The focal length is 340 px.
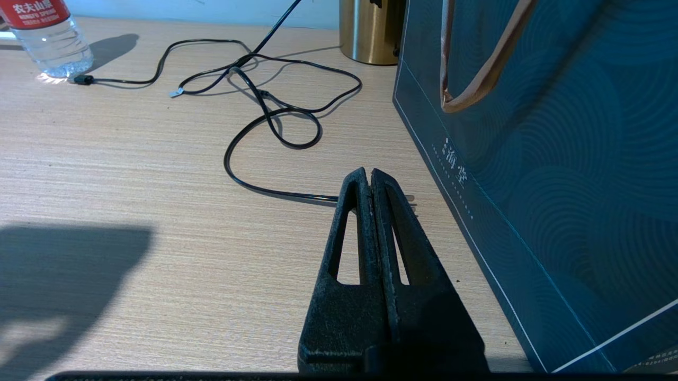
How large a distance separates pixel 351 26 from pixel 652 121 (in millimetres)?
391

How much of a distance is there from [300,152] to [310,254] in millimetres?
121

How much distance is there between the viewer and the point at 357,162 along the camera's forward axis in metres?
0.34

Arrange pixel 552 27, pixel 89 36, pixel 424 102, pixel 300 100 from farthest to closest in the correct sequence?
pixel 89 36 > pixel 300 100 > pixel 424 102 > pixel 552 27

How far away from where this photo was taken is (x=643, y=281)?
0.14m

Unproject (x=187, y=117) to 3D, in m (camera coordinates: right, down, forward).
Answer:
(-0.171, -0.082, 0.386)

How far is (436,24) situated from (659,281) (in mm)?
217

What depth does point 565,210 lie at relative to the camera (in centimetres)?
17.2

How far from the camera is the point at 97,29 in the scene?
544 mm

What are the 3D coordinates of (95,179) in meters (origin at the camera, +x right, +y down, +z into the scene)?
(-0.227, -0.010, 0.319)

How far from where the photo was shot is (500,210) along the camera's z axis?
8.81 inches

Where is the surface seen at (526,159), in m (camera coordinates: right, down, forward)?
(0.104, -0.018, 0.193)

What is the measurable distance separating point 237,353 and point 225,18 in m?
0.53

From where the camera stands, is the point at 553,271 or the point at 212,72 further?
the point at 212,72

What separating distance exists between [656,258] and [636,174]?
0.03 m

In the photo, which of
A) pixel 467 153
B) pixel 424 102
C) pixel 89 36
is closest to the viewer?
pixel 467 153

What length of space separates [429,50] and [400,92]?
8.6 cm

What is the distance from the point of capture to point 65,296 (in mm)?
241

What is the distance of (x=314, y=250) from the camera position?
268 millimetres

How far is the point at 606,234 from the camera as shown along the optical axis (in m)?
0.15

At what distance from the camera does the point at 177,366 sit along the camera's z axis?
0.688 ft

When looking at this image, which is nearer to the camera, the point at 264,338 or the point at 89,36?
the point at 264,338

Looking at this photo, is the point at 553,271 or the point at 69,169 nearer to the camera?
the point at 553,271
